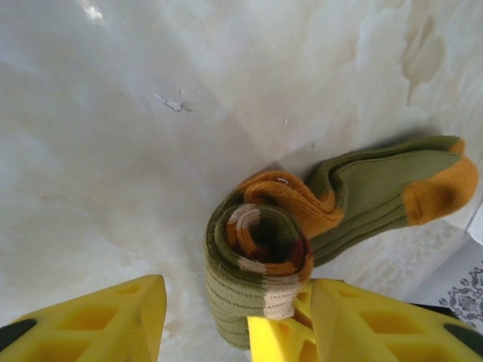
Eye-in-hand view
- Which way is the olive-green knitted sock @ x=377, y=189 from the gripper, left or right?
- Right.
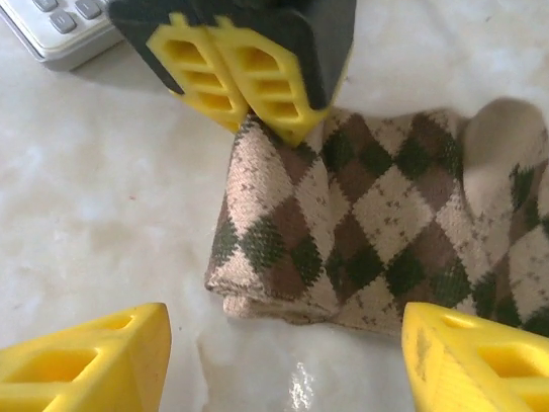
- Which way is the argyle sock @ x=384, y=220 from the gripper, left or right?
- Right.
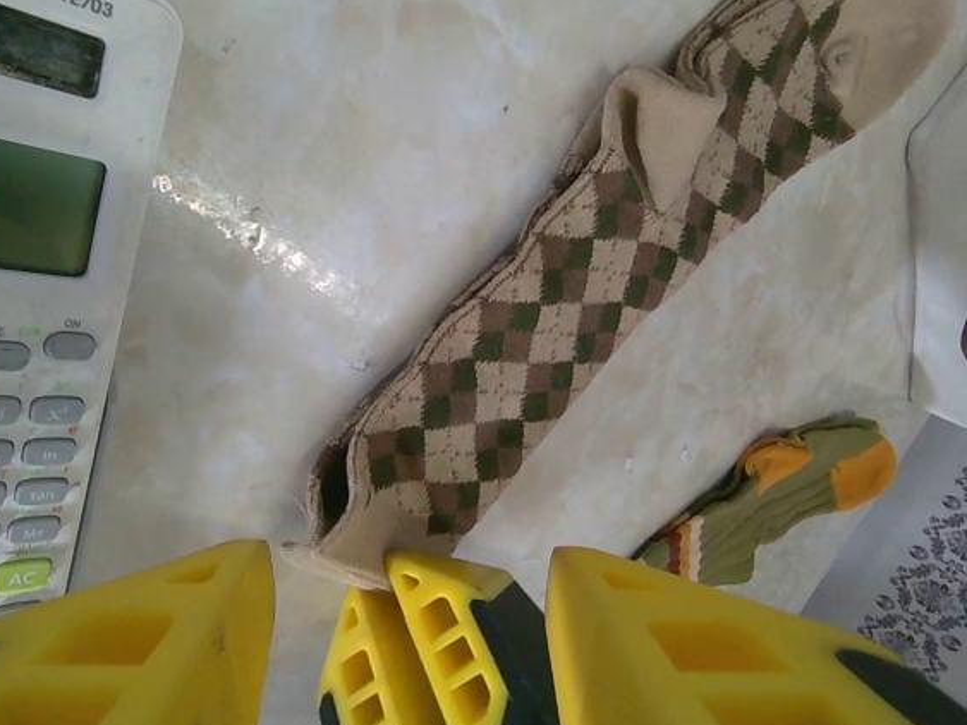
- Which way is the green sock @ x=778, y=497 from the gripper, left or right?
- Right.
